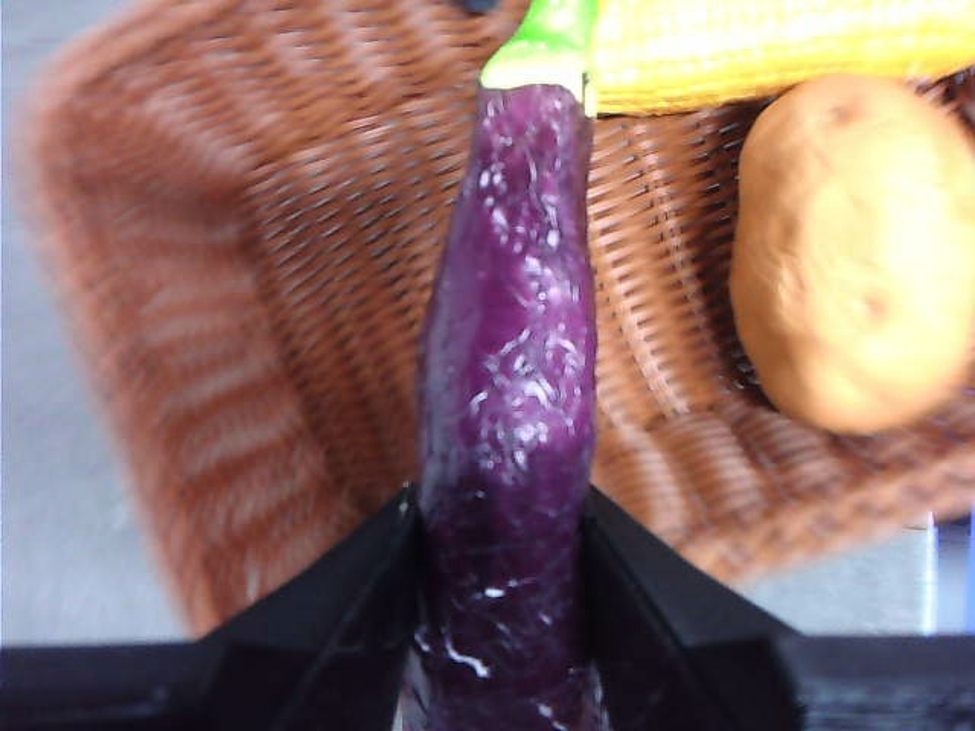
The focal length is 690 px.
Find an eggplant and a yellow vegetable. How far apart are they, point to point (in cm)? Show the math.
Eggplant: at (509, 381), depth: about 9.4 cm
Yellow vegetable: at (760, 52), depth: about 19.6 cm
Difference across the image: about 11.6 cm
Depth difference = 19.6 - 9.4 = 10.2 cm
Total distance = sqrt(difference across the image^2 + depth difference^2) = sqrt(11.6^2 + 10.2^2) = 15.4 cm
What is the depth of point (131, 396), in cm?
20.2
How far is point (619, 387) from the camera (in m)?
0.24
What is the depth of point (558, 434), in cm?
9.6
